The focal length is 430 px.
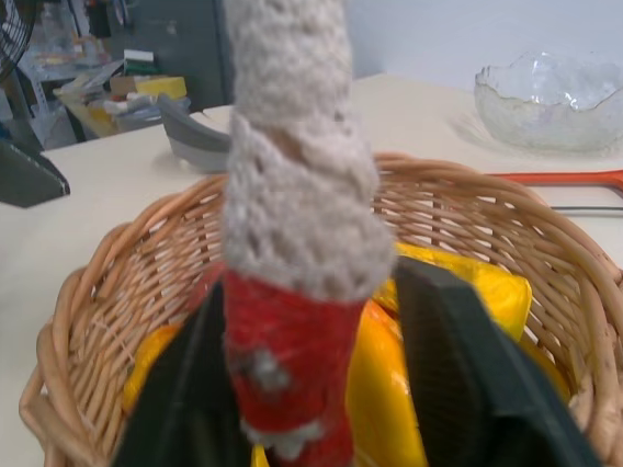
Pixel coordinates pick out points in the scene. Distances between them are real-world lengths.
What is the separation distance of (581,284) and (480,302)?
0.102 m

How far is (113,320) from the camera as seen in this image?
0.179m

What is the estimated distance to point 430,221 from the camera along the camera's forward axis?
0.234 meters

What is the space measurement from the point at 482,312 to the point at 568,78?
0.622 metres

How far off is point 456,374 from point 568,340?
12.6 cm

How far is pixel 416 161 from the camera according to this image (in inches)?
8.94

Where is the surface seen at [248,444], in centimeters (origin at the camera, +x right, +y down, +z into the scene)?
(-1.0, 3.3, 6.6)

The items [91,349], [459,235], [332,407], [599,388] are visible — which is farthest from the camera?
[459,235]

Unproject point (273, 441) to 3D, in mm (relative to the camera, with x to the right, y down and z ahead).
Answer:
(-6, 31, 63)

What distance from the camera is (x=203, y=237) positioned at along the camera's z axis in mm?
227

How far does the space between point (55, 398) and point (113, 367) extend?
0.058 meters

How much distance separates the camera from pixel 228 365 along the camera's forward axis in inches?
2.34

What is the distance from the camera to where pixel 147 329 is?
0.197 m

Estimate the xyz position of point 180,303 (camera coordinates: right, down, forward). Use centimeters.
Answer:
(-6.6, 3.5, 21.6)

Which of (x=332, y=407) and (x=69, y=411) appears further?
(x=69, y=411)

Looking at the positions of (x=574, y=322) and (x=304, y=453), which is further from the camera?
(x=574, y=322)

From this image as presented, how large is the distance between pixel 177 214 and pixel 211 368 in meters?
0.157

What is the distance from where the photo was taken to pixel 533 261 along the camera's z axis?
188 mm

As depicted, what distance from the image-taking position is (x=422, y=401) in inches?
3.10

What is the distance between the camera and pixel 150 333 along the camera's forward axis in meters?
0.193

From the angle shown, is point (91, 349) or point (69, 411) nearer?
point (69, 411)

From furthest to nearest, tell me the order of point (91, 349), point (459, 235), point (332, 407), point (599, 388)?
point (459, 235), point (91, 349), point (599, 388), point (332, 407)

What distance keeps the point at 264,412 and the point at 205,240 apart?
0.177m
